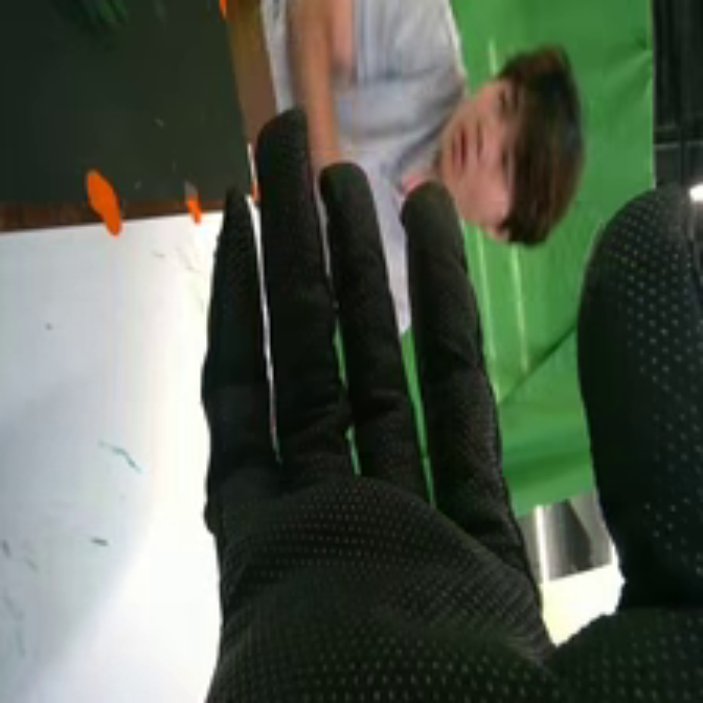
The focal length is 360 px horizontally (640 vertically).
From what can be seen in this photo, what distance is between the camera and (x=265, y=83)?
0.48 meters

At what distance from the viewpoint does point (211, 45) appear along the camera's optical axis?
1.136 ft

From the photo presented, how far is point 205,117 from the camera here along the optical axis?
0.32 meters

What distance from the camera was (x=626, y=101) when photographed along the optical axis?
127.4 centimetres

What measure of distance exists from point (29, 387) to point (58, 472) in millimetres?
24

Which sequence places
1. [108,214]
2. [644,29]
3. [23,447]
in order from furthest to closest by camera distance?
[644,29], [108,214], [23,447]

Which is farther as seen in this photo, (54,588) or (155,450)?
(155,450)

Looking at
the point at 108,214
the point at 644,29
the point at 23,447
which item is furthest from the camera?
the point at 644,29

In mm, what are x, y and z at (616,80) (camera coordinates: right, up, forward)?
(932, 539, 1251)

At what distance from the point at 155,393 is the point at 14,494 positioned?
82 millimetres

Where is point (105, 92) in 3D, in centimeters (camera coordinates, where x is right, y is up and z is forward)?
(-14.9, 8.6, 20.9)

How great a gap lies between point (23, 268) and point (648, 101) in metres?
1.72

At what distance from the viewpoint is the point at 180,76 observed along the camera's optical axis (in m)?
0.29

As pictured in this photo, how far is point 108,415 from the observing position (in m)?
0.19

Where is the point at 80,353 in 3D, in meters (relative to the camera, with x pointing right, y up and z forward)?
(-0.137, -0.001, 0.175)

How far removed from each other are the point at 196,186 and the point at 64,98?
0.360 ft

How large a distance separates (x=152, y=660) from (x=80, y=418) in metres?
0.09

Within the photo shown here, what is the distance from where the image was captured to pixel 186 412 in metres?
0.25

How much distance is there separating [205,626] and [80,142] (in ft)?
0.60

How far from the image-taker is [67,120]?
0.18m

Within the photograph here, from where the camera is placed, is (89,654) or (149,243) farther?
(149,243)

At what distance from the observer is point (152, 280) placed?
0.23m

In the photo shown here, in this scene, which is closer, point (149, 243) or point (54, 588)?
point (54, 588)
